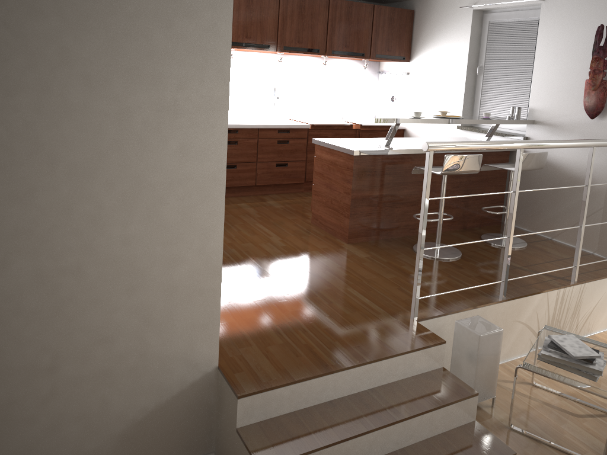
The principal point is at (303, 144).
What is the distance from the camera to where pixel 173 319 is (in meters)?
2.30

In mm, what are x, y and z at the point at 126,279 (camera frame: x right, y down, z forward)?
(-740, 566, 2169)

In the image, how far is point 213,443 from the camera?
2.49 m

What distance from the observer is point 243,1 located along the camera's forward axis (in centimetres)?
531

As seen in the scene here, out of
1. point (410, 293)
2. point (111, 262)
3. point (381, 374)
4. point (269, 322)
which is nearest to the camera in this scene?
point (111, 262)

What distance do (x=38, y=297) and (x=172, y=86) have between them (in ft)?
3.19

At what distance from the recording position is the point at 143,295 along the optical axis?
7.27 ft

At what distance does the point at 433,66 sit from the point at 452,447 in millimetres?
4452

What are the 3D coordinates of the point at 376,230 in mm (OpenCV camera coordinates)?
(620, 732, 4432)

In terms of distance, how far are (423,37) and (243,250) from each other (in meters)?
3.64

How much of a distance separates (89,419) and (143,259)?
0.71 meters

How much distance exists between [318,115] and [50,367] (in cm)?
493

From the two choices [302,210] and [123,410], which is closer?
[123,410]

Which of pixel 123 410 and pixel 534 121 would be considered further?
pixel 534 121

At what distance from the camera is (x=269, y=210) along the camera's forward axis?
520 cm

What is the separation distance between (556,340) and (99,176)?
2.47 metres

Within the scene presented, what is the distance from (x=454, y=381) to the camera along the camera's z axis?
8.84 ft

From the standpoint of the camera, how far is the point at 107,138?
2.05 meters

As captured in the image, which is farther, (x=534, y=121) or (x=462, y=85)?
(x=462, y=85)

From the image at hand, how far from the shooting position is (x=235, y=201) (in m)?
5.44

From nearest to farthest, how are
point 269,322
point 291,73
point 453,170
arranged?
point 269,322
point 453,170
point 291,73

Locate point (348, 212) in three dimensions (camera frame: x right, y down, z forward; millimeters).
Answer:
(374, 566, 4287)

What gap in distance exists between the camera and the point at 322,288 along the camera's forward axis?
3.39 meters
